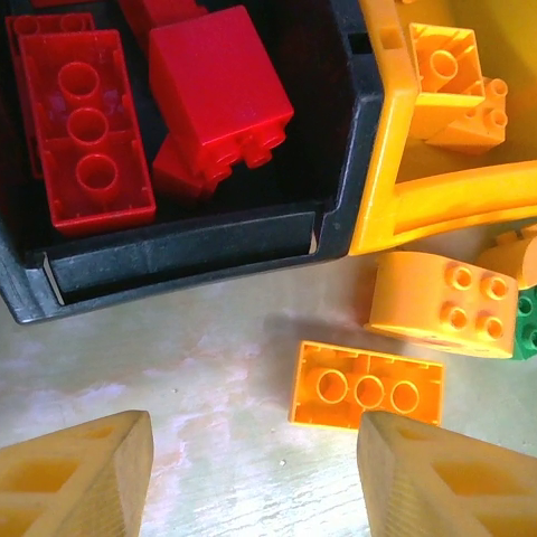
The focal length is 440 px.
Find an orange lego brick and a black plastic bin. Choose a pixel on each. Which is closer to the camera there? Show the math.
Orange lego brick: at (340, 380), depth ≈ 17.4 cm
Black plastic bin: at (285, 213), depth ≈ 15.2 cm
Comparison: 15.2 < 17.4
Answer: black plastic bin
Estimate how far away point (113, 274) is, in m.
0.143
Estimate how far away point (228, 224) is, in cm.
14.7
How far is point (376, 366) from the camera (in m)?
0.182
